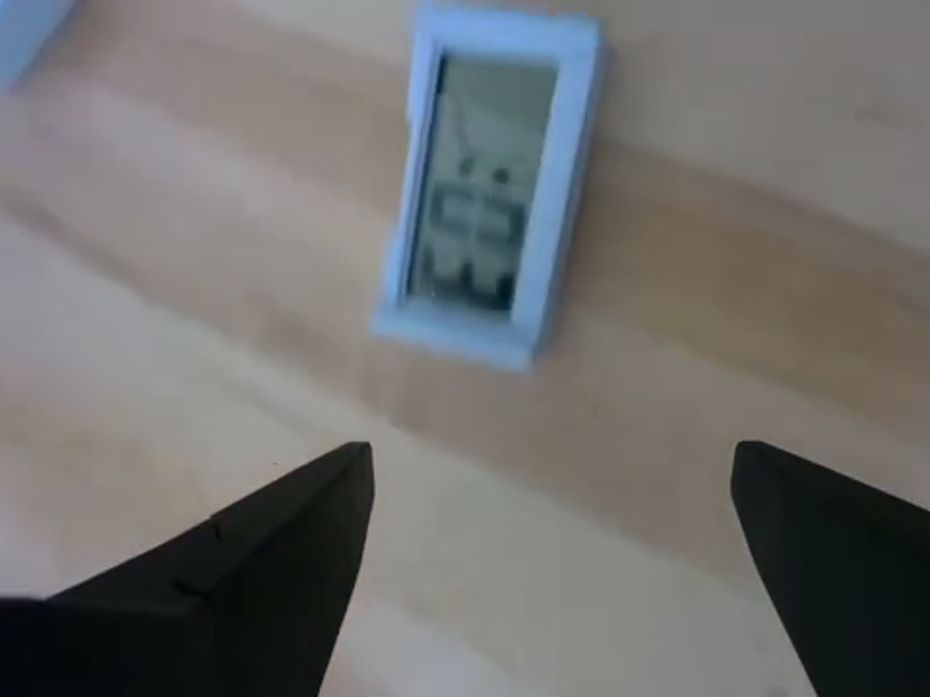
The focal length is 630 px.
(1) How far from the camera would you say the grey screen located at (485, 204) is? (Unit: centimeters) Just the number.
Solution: 11.2
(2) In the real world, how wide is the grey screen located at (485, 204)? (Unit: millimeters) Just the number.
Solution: 20
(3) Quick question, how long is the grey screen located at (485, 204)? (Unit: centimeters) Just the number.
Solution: 4.2
